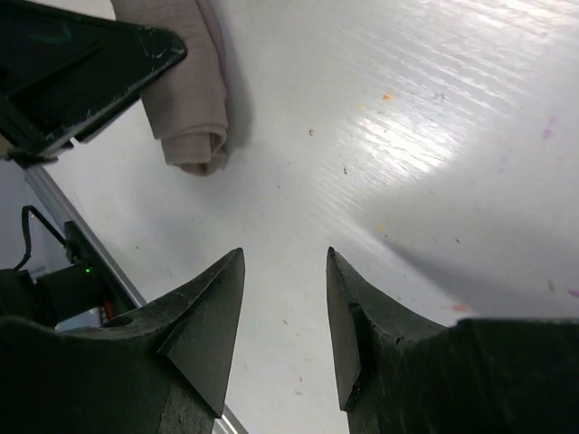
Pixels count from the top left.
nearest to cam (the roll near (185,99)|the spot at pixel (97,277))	The roll near (185,99).
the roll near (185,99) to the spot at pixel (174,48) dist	25 mm.
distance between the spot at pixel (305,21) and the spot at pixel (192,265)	211 mm.
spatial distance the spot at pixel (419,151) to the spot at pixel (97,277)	440 mm.
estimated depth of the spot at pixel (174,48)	175 mm.
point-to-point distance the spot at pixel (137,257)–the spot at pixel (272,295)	210 mm.
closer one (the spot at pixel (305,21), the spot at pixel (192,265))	The spot at pixel (305,21).
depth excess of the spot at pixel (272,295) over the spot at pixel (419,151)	93 mm.
